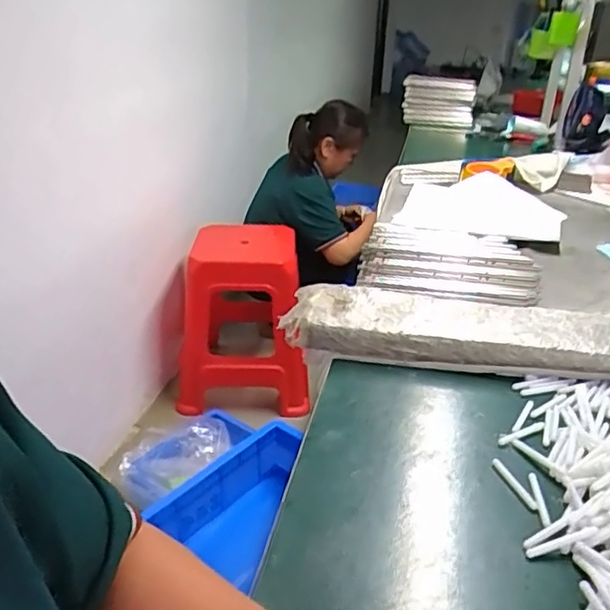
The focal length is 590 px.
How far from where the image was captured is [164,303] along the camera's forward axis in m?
1.64

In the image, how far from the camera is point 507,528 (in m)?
0.47

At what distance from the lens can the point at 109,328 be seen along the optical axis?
1.38m

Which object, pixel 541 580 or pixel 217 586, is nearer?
pixel 217 586

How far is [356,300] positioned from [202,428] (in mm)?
812

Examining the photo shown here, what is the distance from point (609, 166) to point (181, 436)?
1190 mm

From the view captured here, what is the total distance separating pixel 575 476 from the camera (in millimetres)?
506

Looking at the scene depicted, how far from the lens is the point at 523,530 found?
0.46m

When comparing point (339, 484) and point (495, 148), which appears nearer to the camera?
point (339, 484)

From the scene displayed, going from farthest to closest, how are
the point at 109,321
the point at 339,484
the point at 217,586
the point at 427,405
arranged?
the point at 109,321
the point at 427,405
the point at 339,484
the point at 217,586

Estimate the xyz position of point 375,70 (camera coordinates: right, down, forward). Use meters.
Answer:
(0.328, -1.094, 2.730)

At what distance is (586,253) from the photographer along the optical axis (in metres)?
1.01

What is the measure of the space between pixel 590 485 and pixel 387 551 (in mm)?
191

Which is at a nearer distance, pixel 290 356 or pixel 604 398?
pixel 604 398

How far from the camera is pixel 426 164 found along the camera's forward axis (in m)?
1.46

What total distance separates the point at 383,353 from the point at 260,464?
1.565 feet

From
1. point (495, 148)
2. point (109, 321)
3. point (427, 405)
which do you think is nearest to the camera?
point (427, 405)

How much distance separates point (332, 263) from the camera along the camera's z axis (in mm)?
1867

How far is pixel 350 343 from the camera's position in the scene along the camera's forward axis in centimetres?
67.7

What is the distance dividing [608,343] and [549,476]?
0.709 feet

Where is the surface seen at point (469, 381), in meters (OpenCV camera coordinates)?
(0.183, 0.085, 0.652)

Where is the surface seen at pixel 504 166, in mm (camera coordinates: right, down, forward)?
(448, -312, 1317)

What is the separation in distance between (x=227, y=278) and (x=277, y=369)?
317mm
